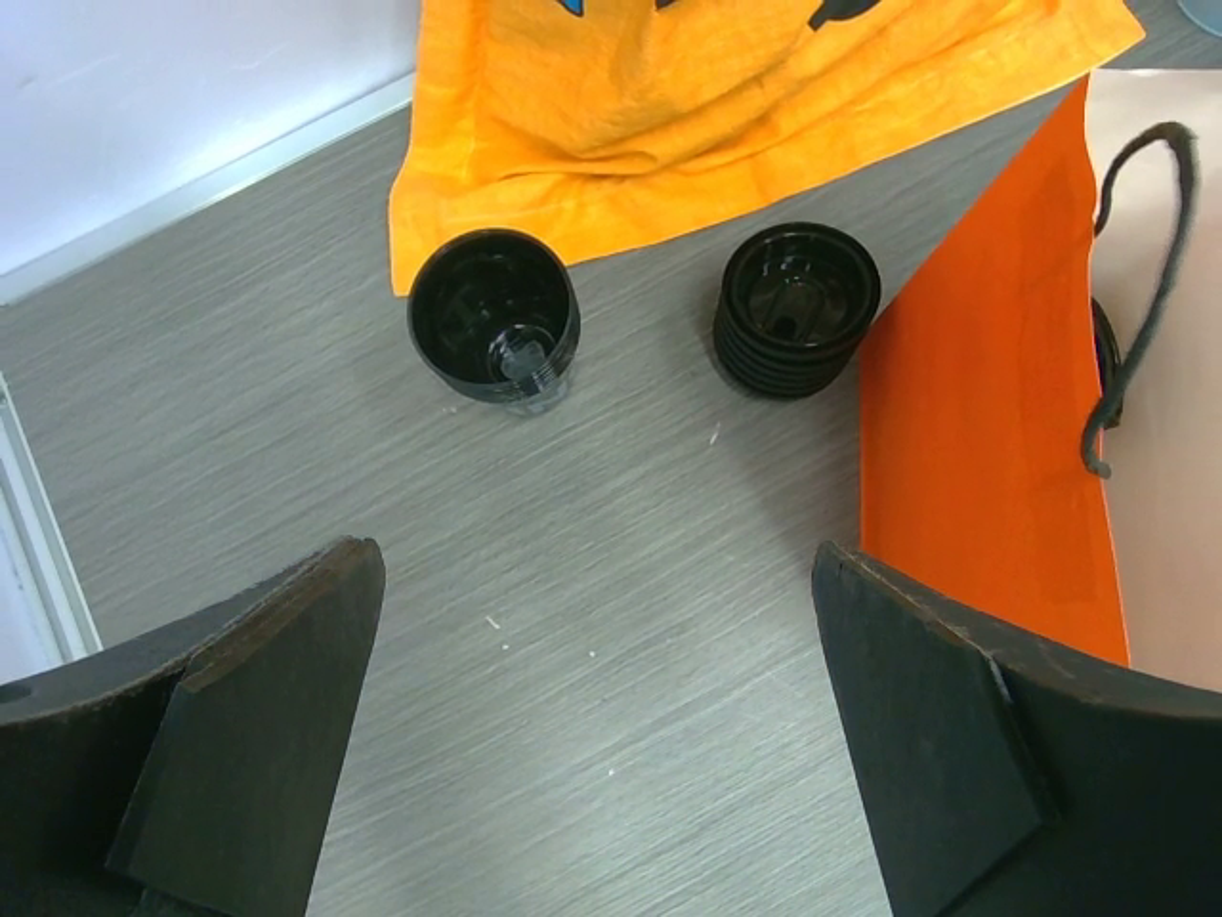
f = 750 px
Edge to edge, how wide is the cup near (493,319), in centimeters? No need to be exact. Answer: 9 cm
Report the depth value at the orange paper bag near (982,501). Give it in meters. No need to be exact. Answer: 0.30 m
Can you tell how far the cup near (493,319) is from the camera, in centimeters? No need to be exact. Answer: 47 cm
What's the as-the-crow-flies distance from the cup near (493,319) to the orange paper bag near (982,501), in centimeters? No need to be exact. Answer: 30 cm
